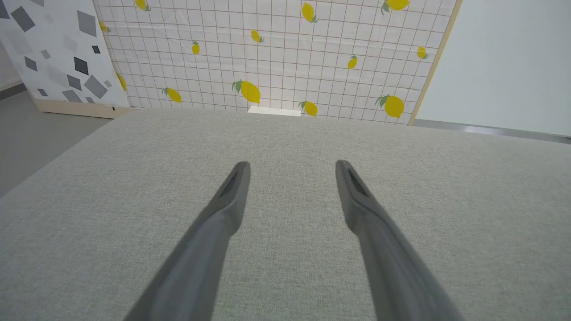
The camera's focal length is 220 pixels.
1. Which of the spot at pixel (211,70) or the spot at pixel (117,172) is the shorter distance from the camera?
The spot at pixel (117,172).
